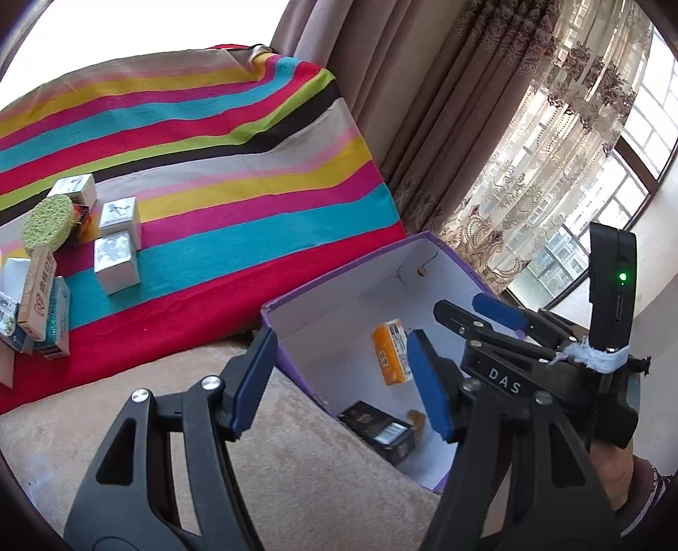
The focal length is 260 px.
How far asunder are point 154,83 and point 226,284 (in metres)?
0.513

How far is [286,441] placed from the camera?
116 millimetres

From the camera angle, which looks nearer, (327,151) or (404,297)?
(327,151)

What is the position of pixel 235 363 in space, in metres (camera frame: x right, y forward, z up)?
(-0.041, 0.089, -0.038)

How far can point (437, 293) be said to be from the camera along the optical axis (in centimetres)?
43.1

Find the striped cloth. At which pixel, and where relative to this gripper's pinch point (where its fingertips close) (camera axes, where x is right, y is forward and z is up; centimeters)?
[236,177], offset (-15.2, 21.0, 16.0)

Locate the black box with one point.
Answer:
(376, 431)

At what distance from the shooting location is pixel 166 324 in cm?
17.9

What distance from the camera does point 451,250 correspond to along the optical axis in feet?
1.280

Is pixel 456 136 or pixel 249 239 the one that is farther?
pixel 456 136

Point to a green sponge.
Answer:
[46, 223]

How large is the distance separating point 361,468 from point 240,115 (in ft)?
1.838

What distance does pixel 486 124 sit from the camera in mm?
698

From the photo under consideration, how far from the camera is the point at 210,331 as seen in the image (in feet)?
0.647

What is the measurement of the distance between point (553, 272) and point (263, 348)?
150.6 centimetres

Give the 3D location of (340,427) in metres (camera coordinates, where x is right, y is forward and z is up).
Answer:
(-0.001, 0.155, -0.113)

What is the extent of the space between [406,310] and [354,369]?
0.516ft

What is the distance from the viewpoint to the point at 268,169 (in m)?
0.382

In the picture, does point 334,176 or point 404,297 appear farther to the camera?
point 404,297

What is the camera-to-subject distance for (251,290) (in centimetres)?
23.3
